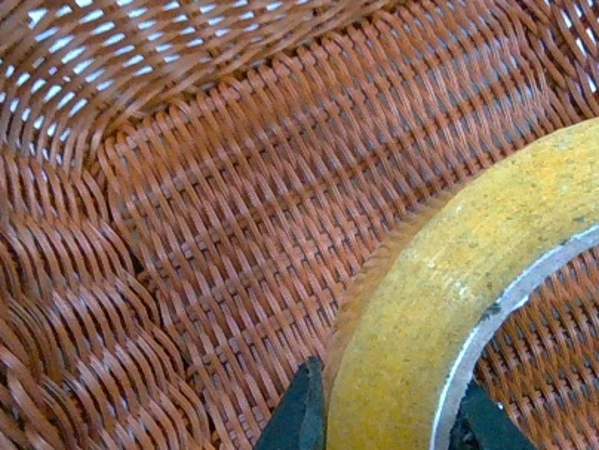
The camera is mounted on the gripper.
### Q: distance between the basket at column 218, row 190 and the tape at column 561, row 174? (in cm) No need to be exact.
approximately 15 centimetres

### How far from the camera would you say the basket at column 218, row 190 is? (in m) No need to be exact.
approximately 0.21 metres

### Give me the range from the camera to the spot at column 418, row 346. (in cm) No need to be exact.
approximately 8 centimetres

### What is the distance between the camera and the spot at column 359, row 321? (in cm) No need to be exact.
approximately 8 centimetres

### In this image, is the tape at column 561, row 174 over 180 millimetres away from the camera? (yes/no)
no

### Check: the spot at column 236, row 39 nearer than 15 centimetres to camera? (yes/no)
no

